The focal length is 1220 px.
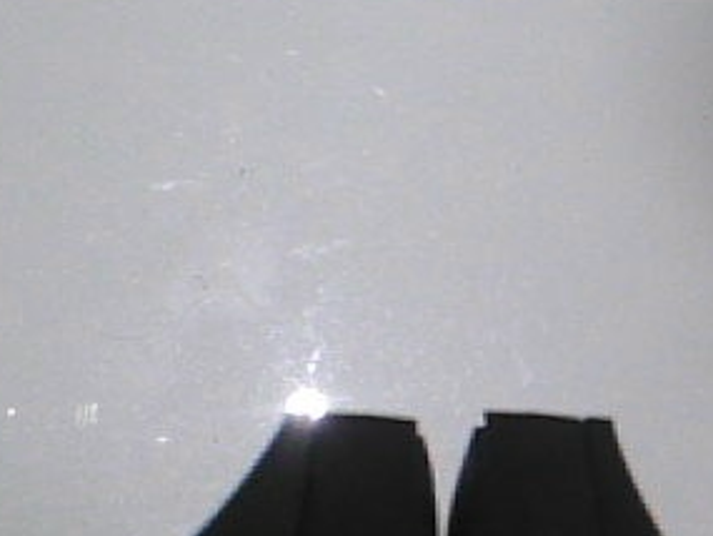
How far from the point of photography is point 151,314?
0.362 meters

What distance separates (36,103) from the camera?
0.412 metres

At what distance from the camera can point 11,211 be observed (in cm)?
38.4

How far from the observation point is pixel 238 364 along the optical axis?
1.157 ft

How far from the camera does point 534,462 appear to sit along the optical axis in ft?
0.336

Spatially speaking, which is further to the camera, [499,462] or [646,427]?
[646,427]

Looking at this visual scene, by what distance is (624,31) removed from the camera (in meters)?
0.447

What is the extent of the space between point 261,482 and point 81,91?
337mm

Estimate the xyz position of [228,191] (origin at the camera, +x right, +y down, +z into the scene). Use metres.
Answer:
(-0.040, -0.024, 0.392)

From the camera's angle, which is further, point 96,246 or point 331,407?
point 96,246

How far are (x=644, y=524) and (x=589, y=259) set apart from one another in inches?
11.34

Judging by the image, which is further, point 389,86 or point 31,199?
point 389,86

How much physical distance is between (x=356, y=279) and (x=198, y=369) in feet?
0.180

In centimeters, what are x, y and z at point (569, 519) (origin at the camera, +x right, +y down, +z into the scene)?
(1.6, 1.9, 9.4)

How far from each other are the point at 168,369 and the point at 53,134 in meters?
0.099

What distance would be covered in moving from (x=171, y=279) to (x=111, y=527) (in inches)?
3.13

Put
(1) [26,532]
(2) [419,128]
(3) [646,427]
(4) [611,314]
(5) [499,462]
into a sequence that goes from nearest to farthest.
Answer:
(5) [499,462]
(1) [26,532]
(3) [646,427]
(4) [611,314]
(2) [419,128]

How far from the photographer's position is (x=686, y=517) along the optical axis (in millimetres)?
328

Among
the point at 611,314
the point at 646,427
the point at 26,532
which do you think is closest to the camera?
the point at 26,532

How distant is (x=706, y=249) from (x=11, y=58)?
24.0 cm

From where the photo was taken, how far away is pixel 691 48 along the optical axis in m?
0.442

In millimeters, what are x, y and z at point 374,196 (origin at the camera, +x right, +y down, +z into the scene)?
(6, -23, 393)

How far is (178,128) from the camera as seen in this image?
407 millimetres
